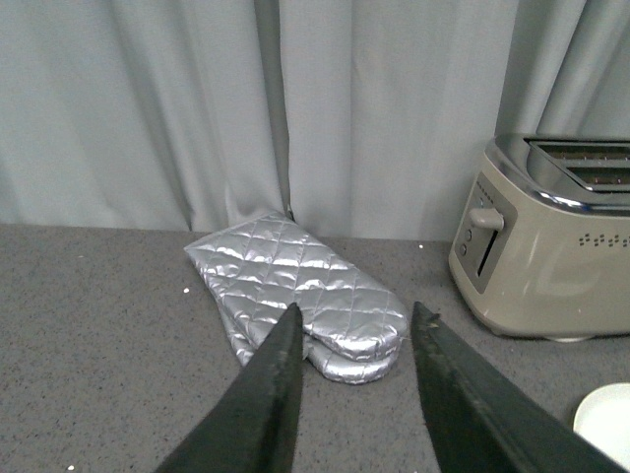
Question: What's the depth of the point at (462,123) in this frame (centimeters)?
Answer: 48

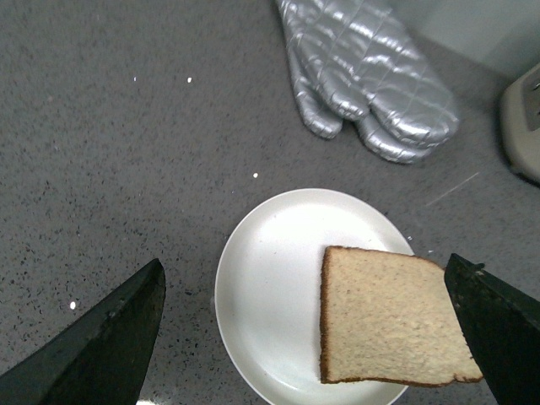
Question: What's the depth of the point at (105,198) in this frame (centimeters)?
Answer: 28

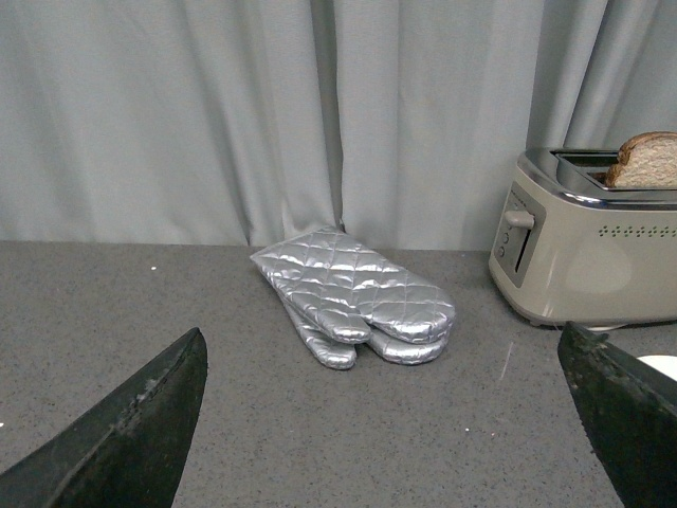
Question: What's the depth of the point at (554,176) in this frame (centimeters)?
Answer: 48

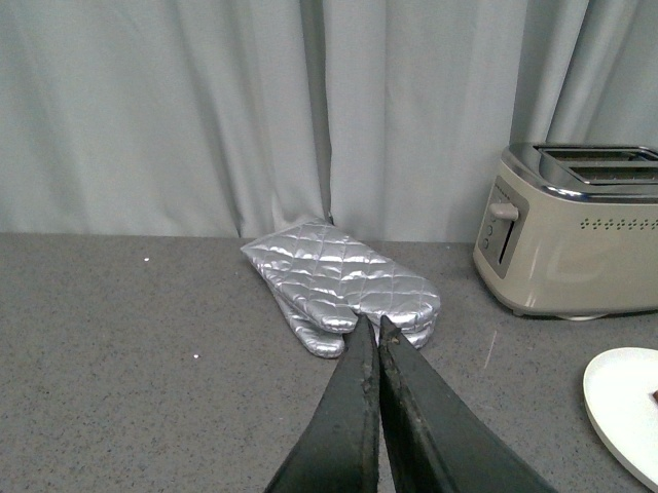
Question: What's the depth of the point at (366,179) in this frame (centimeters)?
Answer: 61

